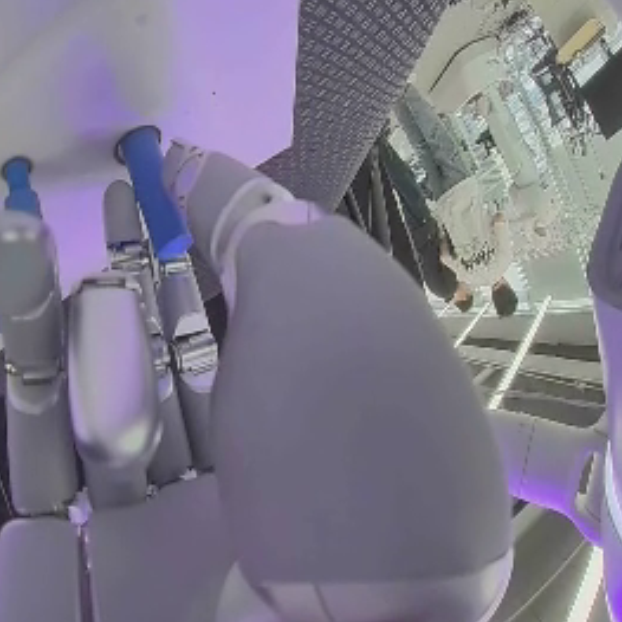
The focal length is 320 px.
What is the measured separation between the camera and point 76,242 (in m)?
0.146

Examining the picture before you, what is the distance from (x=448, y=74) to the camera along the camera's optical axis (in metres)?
2.352

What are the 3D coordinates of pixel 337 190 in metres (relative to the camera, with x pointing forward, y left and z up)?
(0.426, -0.038, 0.131)

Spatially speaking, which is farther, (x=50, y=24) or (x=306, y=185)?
(x=306, y=185)

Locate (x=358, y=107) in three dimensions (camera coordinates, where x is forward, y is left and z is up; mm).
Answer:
(232, -41, 127)

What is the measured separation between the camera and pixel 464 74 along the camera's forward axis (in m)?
2.276

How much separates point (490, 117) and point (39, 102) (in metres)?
3.223

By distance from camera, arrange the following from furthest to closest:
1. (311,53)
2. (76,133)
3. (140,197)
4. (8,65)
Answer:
(311,53), (140,197), (76,133), (8,65)

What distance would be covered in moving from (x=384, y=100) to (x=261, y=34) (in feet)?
0.529

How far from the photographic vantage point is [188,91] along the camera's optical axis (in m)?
0.110

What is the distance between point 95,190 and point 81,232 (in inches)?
1.38

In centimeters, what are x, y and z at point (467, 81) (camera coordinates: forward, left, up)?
(229.7, -138.7, 150.0)

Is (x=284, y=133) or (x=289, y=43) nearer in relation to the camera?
(x=289, y=43)

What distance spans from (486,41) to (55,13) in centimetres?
319.7

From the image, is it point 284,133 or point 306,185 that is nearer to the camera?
point 284,133

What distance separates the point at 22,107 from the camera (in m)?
0.061

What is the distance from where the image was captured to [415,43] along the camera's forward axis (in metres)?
0.182

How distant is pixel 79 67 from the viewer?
0.066 meters

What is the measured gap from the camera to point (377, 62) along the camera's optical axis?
0.184m

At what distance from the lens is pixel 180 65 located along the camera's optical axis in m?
0.096

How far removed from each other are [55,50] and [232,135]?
0.373 feet

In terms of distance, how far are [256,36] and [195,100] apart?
0.035 metres

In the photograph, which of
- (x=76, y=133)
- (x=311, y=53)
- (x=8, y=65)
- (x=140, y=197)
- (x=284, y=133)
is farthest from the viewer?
(x=284, y=133)
